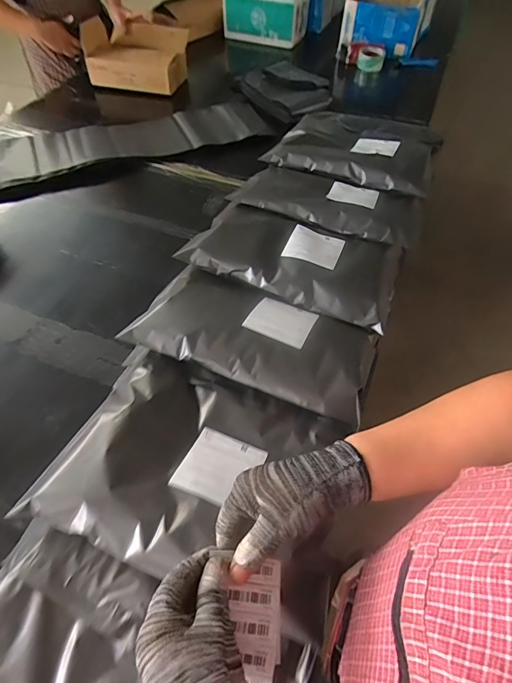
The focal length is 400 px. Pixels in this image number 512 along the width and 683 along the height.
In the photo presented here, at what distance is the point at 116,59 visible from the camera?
1.40m

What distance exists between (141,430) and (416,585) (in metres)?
0.39

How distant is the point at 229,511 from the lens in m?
0.36

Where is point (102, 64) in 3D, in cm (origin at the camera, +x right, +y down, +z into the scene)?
(-55.1, -99.2, 142.4)

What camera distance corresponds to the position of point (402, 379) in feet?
6.71

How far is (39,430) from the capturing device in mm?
649

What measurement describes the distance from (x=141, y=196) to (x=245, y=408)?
708 millimetres

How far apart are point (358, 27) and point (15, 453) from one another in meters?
2.29

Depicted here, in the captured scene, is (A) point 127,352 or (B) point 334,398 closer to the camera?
(B) point 334,398

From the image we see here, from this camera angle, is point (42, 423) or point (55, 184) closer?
point (42, 423)

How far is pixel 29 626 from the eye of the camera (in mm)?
440

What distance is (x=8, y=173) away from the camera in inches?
41.87

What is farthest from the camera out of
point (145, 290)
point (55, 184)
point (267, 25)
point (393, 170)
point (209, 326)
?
point (267, 25)

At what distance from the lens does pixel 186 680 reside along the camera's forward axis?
26.4 centimetres

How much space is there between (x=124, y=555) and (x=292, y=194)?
74.6 centimetres

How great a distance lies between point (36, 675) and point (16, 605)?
73 mm

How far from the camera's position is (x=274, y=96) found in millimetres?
1407

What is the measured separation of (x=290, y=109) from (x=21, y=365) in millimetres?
1169

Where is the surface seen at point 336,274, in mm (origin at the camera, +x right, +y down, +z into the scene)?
(144, -119, 711)

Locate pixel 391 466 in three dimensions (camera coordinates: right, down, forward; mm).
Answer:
(122, 113, 359)

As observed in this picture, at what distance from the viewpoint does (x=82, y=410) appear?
2.184ft

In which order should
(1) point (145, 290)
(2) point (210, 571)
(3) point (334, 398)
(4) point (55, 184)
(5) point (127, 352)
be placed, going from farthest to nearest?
1. (4) point (55, 184)
2. (1) point (145, 290)
3. (5) point (127, 352)
4. (3) point (334, 398)
5. (2) point (210, 571)

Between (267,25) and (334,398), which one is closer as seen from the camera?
(334,398)
